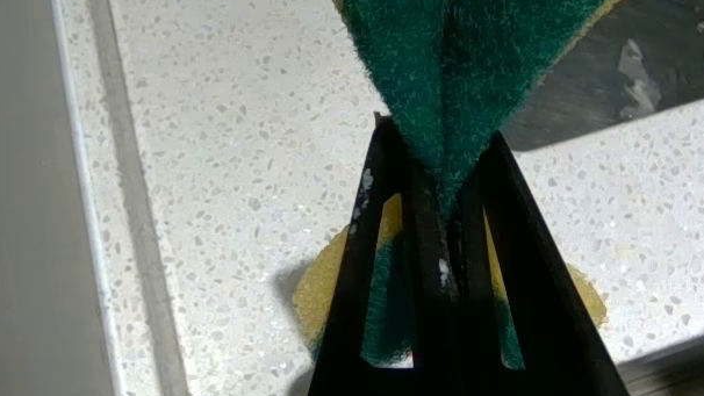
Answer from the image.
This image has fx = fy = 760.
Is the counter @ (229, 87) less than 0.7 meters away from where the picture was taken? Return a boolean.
True

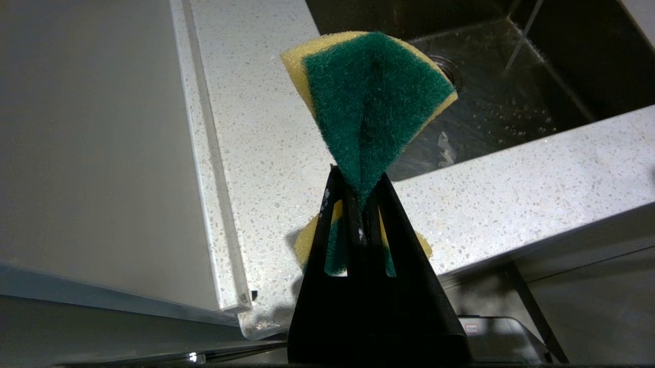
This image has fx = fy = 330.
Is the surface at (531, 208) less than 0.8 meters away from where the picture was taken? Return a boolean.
True

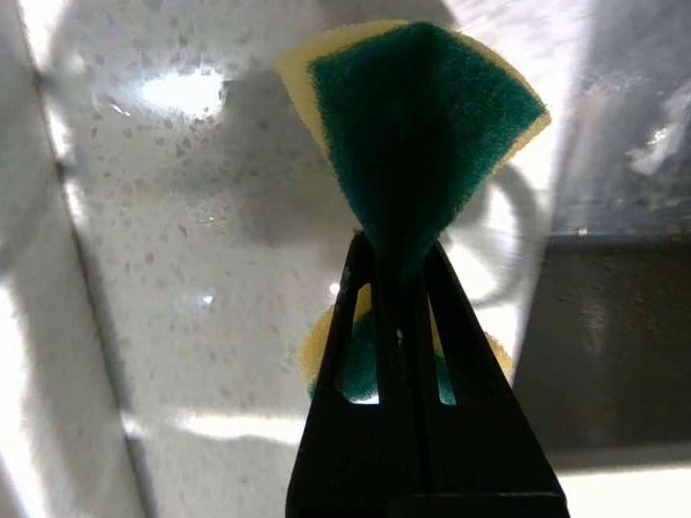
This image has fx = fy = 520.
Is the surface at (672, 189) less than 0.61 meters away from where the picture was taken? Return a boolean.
True

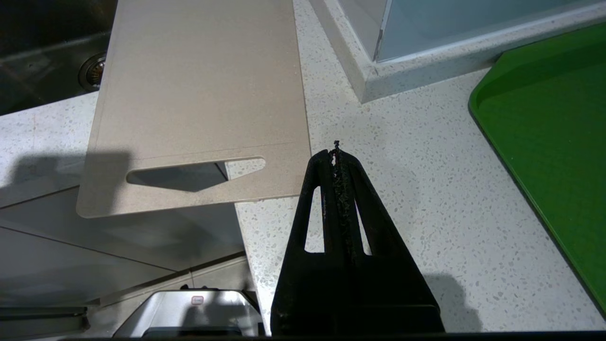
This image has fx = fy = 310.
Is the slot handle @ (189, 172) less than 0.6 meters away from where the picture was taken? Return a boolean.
True

